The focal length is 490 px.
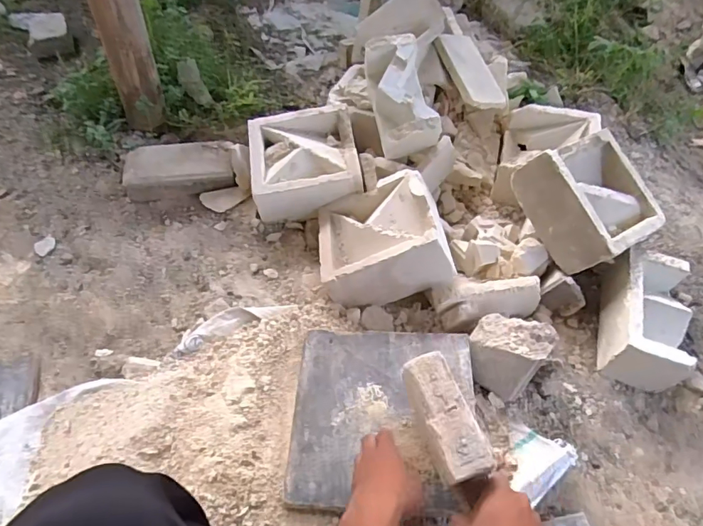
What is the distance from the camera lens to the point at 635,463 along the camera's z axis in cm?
70.5

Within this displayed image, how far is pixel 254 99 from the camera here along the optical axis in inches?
41.55

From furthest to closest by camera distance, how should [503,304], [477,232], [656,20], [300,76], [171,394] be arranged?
[656,20] → [300,76] → [477,232] → [503,304] → [171,394]

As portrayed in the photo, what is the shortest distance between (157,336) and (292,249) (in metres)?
0.274

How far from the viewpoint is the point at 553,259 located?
84.5 centimetres

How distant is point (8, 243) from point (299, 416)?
67.1 cm

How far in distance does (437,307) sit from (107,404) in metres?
0.511

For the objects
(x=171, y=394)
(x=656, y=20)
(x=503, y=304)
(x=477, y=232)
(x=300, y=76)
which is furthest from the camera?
(x=656, y=20)

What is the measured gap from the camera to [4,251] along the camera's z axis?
0.903m

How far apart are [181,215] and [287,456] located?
0.538 metres

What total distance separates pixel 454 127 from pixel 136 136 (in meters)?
0.702

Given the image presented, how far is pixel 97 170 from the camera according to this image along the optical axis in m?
1.038

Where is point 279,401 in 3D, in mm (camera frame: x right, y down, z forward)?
(-100, 192, 682)

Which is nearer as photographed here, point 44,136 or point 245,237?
point 245,237

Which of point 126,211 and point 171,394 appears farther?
point 126,211

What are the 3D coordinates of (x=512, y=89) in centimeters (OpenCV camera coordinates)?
(36.8, -39.6, 112.3)

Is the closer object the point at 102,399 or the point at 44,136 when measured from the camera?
the point at 102,399

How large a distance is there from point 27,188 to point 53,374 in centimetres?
46.5

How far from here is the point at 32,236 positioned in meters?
0.928

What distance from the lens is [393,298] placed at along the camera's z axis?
0.808 metres

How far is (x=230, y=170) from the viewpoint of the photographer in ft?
3.188

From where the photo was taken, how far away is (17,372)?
0.749 metres

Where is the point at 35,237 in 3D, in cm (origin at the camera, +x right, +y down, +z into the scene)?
(-59.5, -4.9, 92.7)
